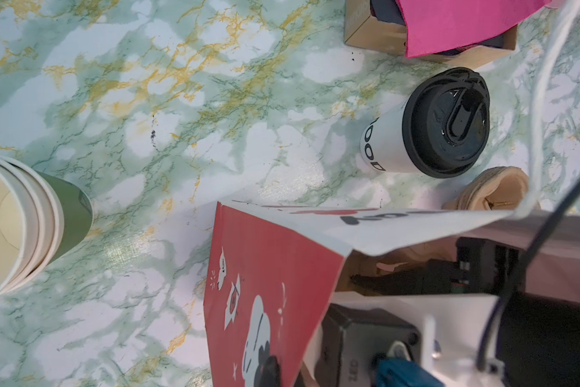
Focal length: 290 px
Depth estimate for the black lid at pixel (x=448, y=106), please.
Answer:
about 26.2 centimetres
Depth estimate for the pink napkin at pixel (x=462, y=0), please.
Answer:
about 34.3 centimetres
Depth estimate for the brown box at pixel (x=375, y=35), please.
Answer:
about 34.1 centimetres
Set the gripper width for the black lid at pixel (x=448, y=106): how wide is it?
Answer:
about 8.3 centimetres
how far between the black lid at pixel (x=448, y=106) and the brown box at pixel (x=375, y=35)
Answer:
about 13.4 centimetres
